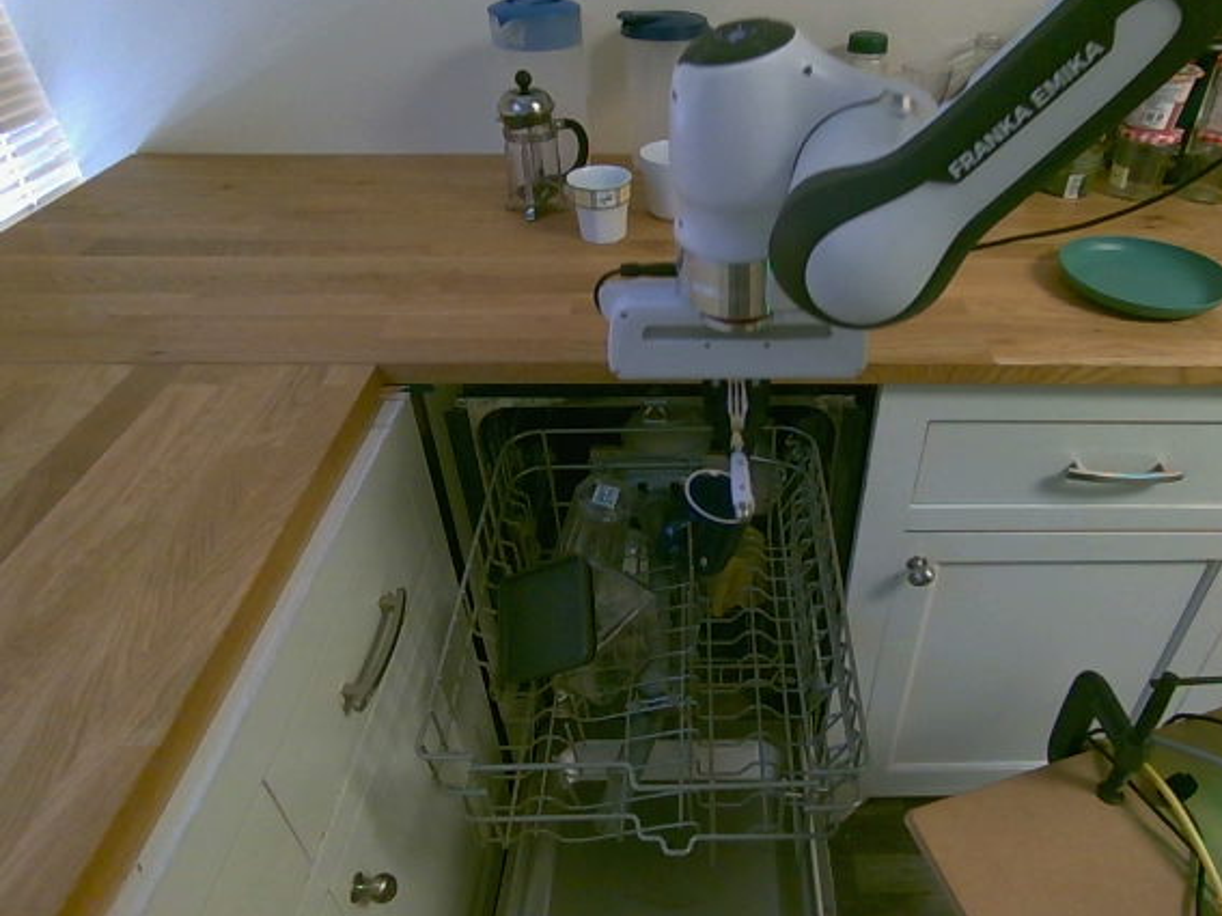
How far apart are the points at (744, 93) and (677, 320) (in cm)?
18.4
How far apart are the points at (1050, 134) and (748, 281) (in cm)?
21.7
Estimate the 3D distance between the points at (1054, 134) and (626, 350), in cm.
34.2
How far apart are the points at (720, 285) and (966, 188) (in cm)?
19.4
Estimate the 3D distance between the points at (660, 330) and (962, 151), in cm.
28.1
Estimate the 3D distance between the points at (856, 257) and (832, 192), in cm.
3.6
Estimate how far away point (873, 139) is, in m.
0.479
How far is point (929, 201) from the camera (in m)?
0.436
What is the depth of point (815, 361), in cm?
65.8
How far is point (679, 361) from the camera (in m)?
0.664
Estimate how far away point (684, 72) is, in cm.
50.9
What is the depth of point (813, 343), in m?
0.647
